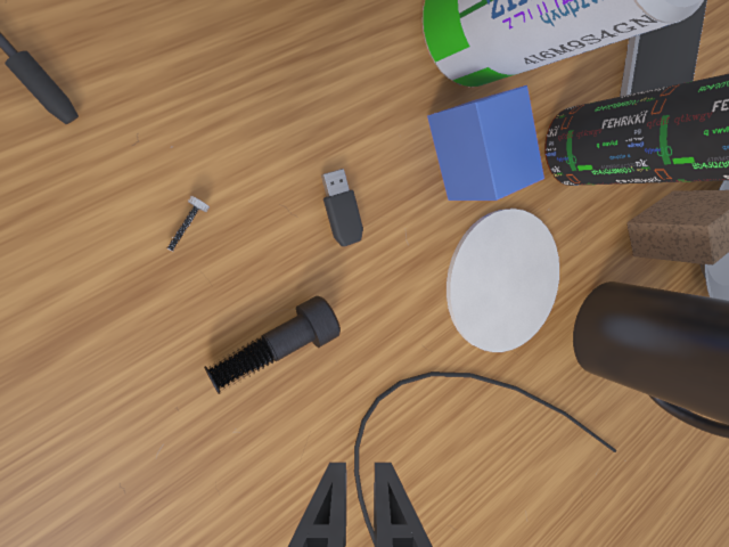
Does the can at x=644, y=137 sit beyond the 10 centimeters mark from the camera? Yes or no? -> Yes
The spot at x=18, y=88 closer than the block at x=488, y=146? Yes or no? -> Yes
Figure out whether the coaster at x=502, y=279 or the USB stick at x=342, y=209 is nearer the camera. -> The USB stick
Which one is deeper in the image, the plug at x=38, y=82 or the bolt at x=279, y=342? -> The bolt
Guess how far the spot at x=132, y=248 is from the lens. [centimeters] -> 21.0 centimeters
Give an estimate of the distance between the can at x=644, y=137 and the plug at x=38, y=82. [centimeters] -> 28.7 centimeters
